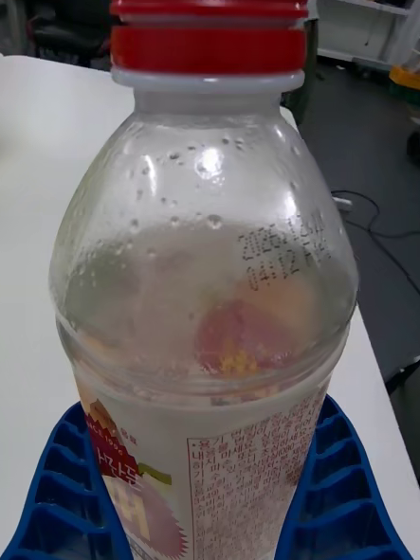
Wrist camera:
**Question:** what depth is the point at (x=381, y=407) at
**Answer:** Around 0.278m.

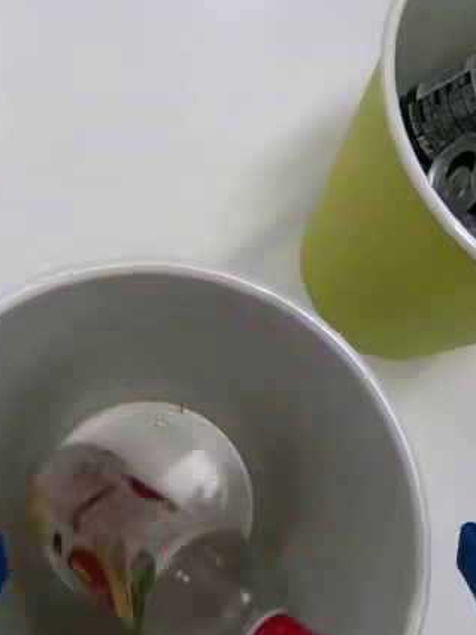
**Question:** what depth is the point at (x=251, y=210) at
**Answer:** Around 0.477m.

